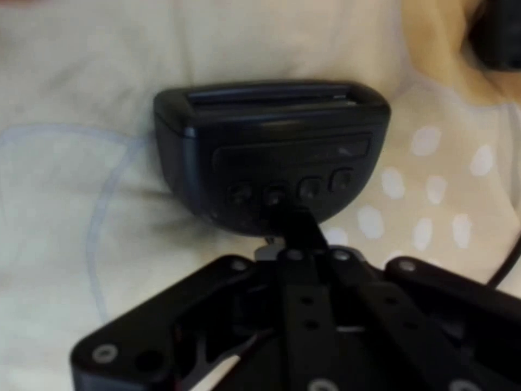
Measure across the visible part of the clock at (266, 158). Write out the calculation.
Actual size ≈ 8.8 cm
Edges: (160, 161), (379, 156)
Apparent size = √((379 − 160)² + (161 − 156)²) = 219 px
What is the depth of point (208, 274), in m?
0.115
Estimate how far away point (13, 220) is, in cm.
15.5
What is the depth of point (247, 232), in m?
0.158
